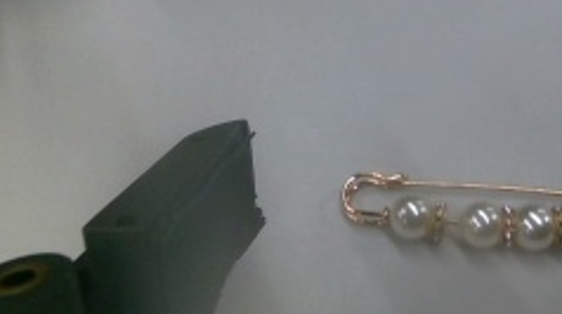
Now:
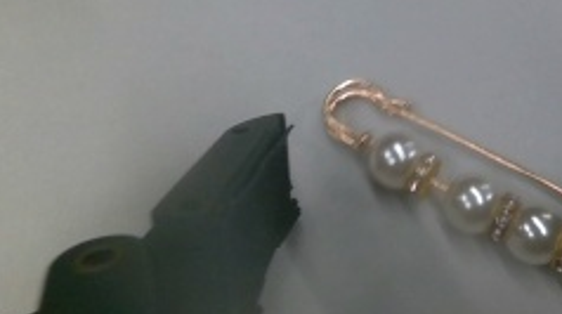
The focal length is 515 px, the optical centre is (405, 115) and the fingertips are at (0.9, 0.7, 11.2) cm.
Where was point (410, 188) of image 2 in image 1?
[434, 238]
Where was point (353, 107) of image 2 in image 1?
[365, 193]
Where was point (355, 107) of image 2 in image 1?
[367, 192]
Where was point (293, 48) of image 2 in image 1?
[310, 152]
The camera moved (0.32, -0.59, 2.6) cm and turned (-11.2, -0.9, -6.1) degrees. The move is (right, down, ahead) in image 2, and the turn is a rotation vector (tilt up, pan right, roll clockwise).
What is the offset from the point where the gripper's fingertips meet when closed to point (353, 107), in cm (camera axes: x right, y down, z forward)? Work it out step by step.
Match in image 1: (365, 193)
Lens distortion: small
Without the rotation = (365, 193) rotated by (11.2, 0.9, 6.1) degrees = (371, 88)
Disparity in y = 88 - 107 = -19 px
Pixels from centre = 88 - 115 = -27 px
Depth = (focal length · move down - pixels from centre · move ahead) / disparity = (515 · (-0.59) - (-27) · 2.6) / (-19) = (-303.85 - (-70.2)) / (-19) = -233.65 / (-19) = 12.3 cm
Right of the camera = (x - centre x) · depth / focal length = (353 - 405) · 12.3 / 515 = -1.2 cm
Down from the camera = (y - centre y) · depth / focal length = (107 - 115) · 12.3 / 515 = -0.2 cm
From the fingertips = (right, down, depth) - fingertips = (-1.2, -0.2, 12.3) - (0.9, 0.7, 11.2) = (-2.1, -0.9, 1.1) cm
Between the fingers? maybe
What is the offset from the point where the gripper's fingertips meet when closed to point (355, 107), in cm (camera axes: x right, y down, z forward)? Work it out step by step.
Match in image 1: (367, 192)
Lens distortion: small
Without the rotation = (367, 192) rotated by (11.2, 0.9, 6.1) degrees = (373, 87)
Disparity in y = 87 - 107 = -20 px
Pixels from centre = 87 - 115 = -28 px
Depth = (focal length · move down - pixels from centre · move ahead) / disparity = (515 · (-0.59) - (-28) · 2.6) / (-20) = (-303.85 - (-72.8)) / (-20) = -231.05 / (-20) = 11.6 cm
Right of the camera = (x - centre x) · depth / focal length = (355 - 405) · 11.6 / 515 = -1.1 cm
Down from the camera = (y - centre y) · depth / focal length = (107 - 115) · 11.6 / 515 = -0.2 cm
From the fingertips = (right, down, depth) - fingertips = (-1.1, -0.2, 11.6) - (0.9, 0.7, 11.2) = (-2.0, -0.9, 0.4) cm
Between the fingers? maybe
